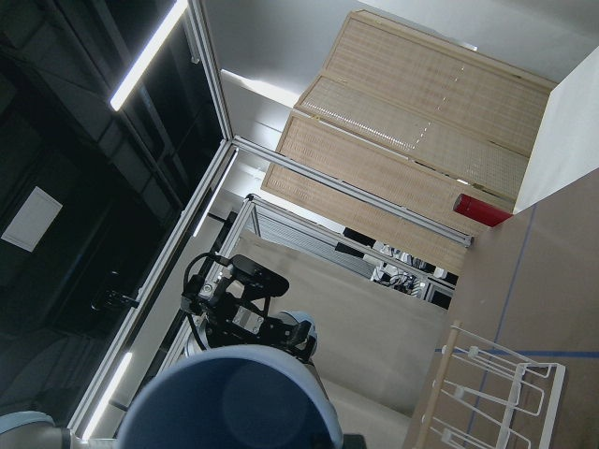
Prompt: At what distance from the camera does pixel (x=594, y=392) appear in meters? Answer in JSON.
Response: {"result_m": 0.63}

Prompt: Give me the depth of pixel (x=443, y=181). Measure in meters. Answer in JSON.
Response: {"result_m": 1.93}

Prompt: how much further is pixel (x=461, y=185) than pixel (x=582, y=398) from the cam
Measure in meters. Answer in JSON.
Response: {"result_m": 1.28}

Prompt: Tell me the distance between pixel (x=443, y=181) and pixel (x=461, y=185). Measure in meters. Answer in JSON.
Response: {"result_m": 0.09}

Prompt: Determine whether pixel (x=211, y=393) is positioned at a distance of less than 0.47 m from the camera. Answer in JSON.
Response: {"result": true}

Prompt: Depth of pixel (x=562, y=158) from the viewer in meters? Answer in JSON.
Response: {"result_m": 1.30}

